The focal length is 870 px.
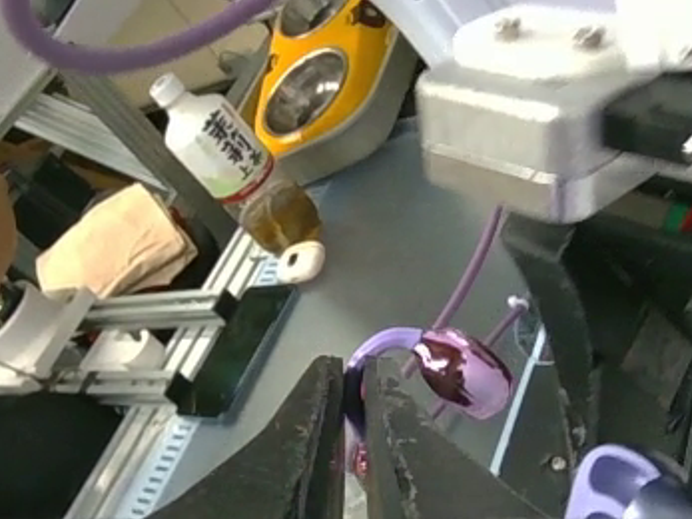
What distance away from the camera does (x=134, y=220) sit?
1.52m

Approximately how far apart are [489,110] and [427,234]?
665mm

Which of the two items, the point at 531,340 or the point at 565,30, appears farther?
the point at 531,340

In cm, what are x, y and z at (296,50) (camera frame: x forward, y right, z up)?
(108.8, -6.2, 26.2)

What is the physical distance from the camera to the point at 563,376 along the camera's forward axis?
249 millimetres

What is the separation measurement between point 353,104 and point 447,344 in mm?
828

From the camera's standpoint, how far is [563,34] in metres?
0.17

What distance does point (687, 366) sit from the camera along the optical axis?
0.27 meters

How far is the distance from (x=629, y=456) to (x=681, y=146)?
11.1 cm

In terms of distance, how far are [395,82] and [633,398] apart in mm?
758

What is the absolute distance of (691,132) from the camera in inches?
6.01

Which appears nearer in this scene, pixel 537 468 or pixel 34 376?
pixel 537 468

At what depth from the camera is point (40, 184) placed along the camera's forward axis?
2070mm

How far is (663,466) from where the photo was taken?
0.23 meters

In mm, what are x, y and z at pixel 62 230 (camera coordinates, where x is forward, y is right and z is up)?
(2025, -661, 68)

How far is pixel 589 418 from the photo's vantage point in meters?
0.25

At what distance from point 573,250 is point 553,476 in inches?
15.33

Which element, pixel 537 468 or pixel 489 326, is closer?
pixel 537 468

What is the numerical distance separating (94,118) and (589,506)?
85.50 inches

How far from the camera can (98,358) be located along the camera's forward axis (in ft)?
3.28

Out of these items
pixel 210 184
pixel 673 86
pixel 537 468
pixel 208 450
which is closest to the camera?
pixel 673 86

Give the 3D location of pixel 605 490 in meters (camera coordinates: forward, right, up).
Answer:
(0.238, 0.072, -0.064)

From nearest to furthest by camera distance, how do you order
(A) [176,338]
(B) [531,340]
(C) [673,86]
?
(C) [673,86] → (B) [531,340] → (A) [176,338]
